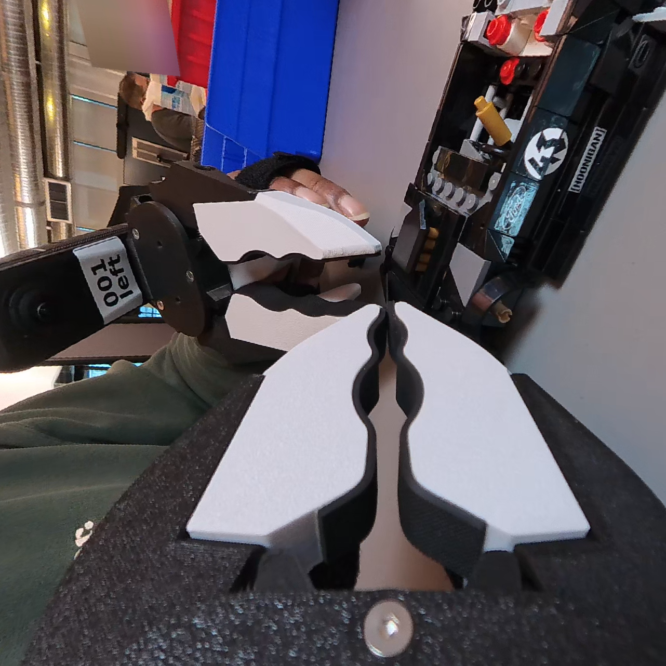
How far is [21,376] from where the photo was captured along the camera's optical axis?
5288 millimetres

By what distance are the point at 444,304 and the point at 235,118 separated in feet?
1.025

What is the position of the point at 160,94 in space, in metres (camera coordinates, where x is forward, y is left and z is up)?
(1.587, 0.587, 0.847)

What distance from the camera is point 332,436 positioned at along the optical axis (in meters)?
0.081

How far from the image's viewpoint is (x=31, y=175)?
5544 millimetres

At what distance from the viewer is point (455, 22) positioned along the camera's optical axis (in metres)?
0.193

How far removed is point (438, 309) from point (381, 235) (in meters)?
0.128

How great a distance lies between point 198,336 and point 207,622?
208 millimetres

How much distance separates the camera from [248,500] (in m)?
0.071

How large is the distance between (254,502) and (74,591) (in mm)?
25

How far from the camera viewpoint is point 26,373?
17.516ft

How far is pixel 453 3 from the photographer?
0.196 m

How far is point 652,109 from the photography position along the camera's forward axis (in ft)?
0.316

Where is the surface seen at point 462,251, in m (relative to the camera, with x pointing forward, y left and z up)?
(0.126, -0.041, 0.026)

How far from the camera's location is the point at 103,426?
0.425 meters

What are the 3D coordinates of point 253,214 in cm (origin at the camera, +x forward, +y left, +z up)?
(18.1, 3.1, 4.9)
